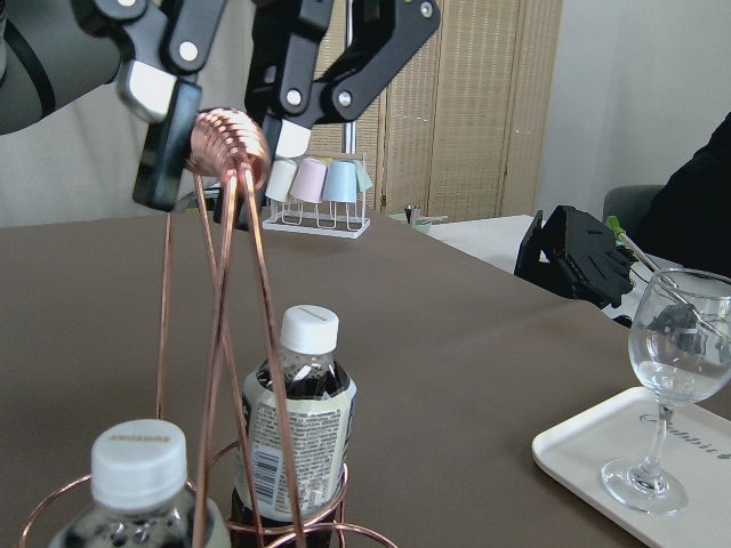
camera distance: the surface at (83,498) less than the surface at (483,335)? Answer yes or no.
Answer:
Yes
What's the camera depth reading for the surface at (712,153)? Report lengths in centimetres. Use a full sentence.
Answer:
The distance from the camera to the surface at (712,153) comes out to 140.3cm.
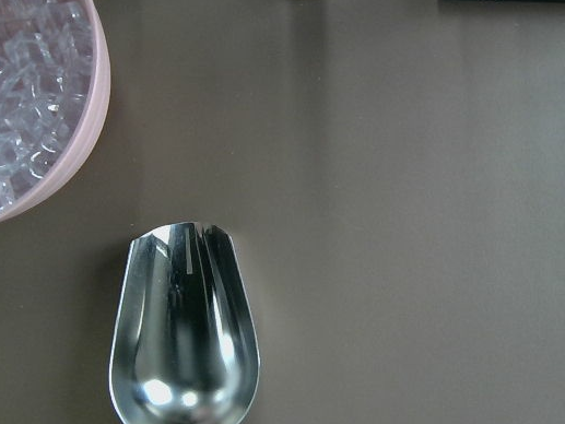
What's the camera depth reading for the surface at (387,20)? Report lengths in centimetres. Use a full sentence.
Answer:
The distance from the camera to the surface at (387,20) comes out to 36.7cm.
